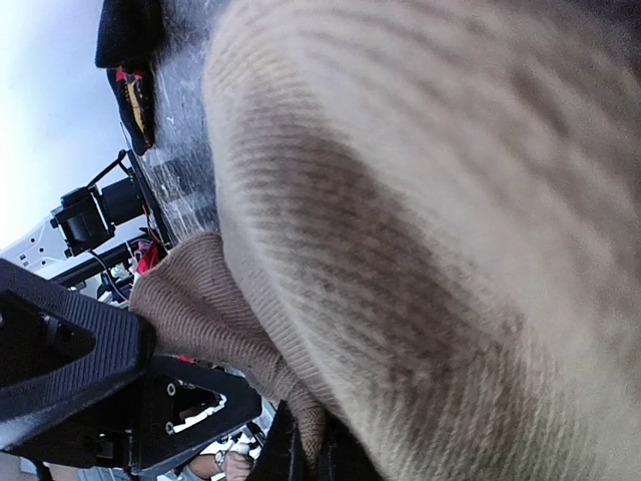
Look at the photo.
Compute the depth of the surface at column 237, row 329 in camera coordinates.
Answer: 0.091 meters.
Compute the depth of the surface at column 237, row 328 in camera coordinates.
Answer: 0.091 meters.
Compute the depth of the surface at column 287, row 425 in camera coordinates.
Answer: 0.076 meters.
